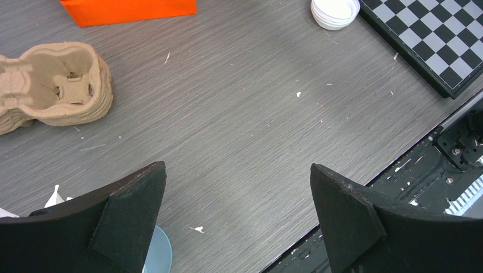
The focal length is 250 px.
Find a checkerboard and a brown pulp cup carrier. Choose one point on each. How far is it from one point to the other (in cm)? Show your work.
Checkerboard: at (432, 28), depth ≈ 49.1 cm
Brown pulp cup carrier: at (56, 91), depth ≈ 35.3 cm
Gap in the image plane ≈ 67.1 cm
Depth gap = 49.1 - 35.3 = 13.8 cm
Total distance = sqrt(gap in the image plane^2 + depth gap^2) = sqrt(67.1^2 + 13.8^2) = 68.5 cm
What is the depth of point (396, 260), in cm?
6.8
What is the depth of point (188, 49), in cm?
44.2
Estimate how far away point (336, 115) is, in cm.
43.7
